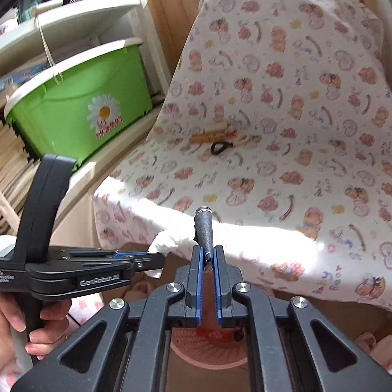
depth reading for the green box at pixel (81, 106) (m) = 0.363
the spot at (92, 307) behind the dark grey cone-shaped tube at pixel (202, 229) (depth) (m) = 0.191
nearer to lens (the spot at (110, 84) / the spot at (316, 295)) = spot at (316, 295)
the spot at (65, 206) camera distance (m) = 0.359
